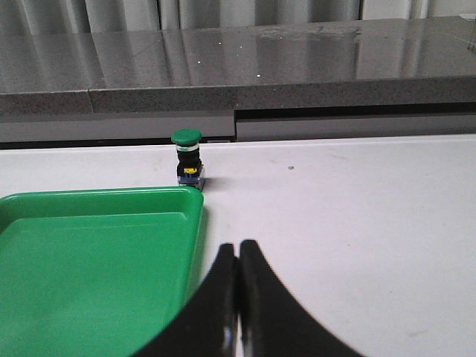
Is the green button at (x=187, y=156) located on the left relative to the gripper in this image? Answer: yes
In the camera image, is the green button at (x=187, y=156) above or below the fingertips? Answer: above
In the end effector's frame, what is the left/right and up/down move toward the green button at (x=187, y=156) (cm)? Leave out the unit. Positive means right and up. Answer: (-7, -7)
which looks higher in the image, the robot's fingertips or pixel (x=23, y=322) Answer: the robot's fingertips
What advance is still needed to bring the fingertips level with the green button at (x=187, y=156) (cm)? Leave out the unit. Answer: 33
